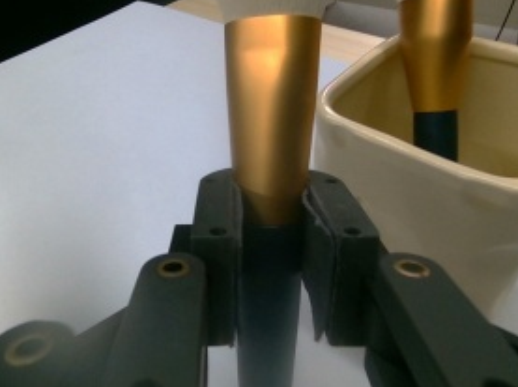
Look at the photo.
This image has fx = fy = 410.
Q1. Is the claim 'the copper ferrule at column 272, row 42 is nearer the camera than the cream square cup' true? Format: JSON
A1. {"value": "yes"}

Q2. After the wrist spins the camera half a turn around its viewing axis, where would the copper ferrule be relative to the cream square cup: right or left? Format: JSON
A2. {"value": "right"}

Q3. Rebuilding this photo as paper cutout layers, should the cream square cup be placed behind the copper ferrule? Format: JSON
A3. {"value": "yes"}

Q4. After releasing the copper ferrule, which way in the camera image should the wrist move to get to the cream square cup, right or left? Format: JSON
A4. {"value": "right"}

